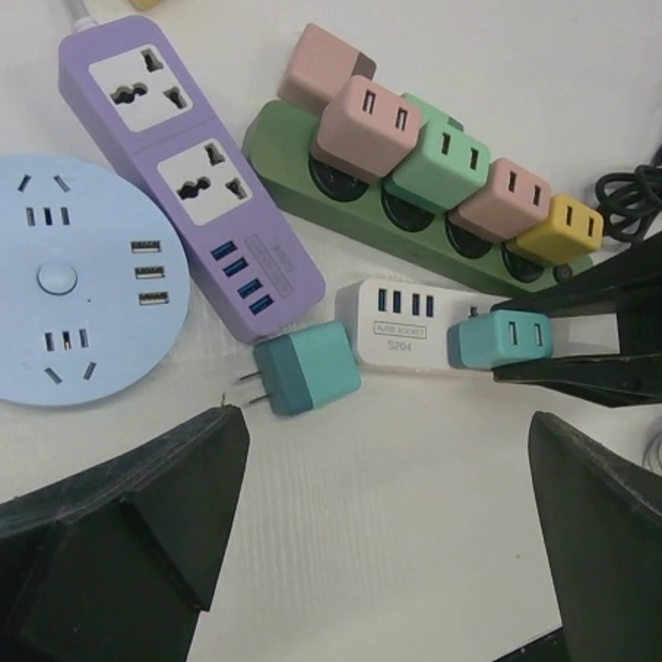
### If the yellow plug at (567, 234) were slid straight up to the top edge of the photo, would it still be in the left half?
no

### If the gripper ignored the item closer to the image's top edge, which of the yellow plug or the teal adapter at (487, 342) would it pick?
the teal adapter

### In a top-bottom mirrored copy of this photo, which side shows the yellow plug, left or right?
right

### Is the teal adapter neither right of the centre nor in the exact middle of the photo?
no

